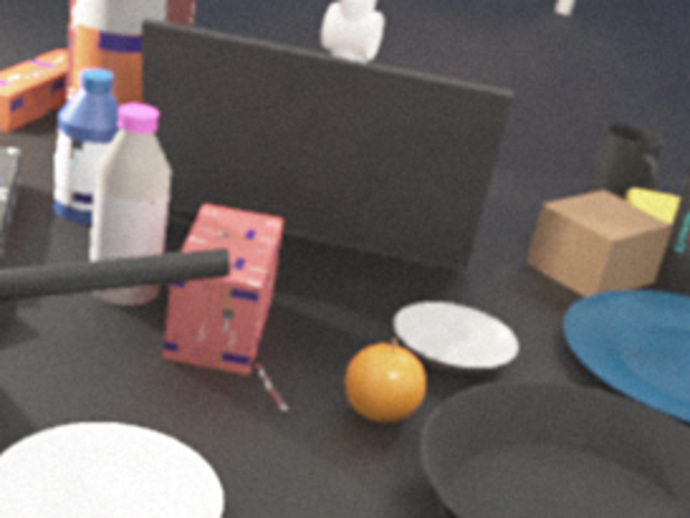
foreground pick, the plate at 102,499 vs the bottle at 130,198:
plate
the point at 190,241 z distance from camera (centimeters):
91
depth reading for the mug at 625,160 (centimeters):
135
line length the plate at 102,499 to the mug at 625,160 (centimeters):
84
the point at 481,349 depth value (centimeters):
99
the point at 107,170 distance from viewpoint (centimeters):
92
